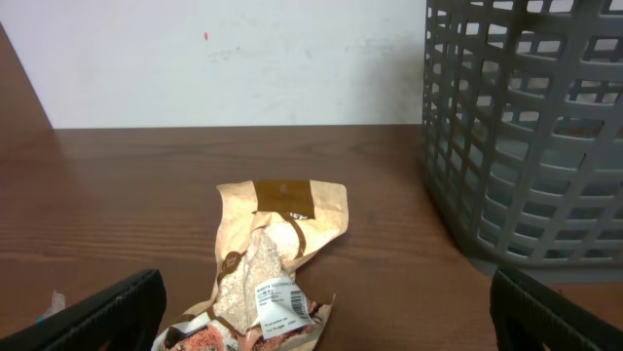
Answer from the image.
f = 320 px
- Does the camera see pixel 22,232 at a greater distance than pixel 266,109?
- no
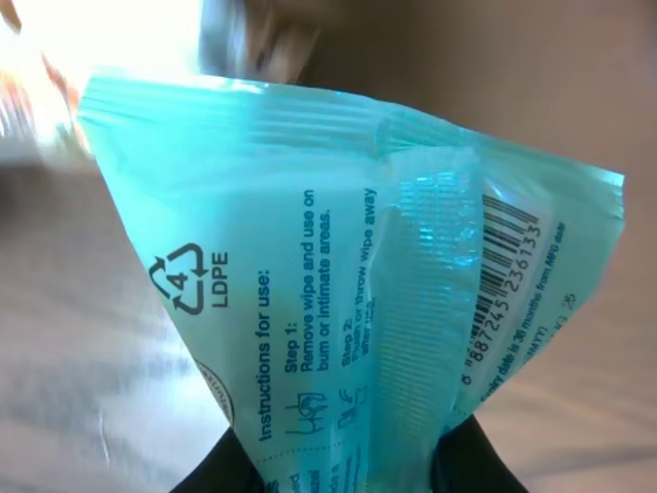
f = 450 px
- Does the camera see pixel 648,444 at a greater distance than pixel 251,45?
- yes
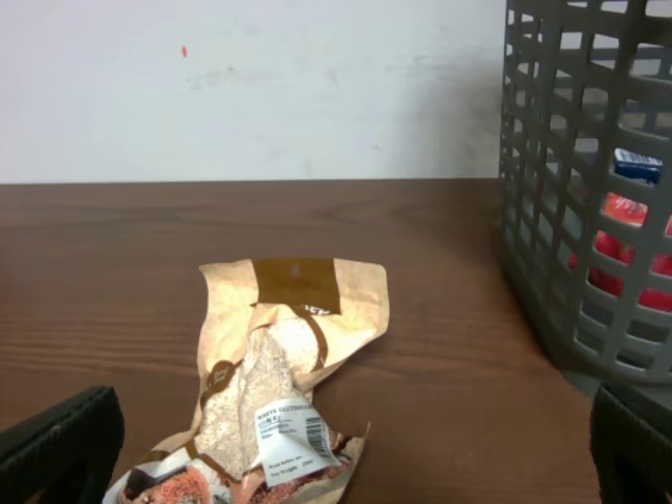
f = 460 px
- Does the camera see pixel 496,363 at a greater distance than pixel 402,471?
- yes
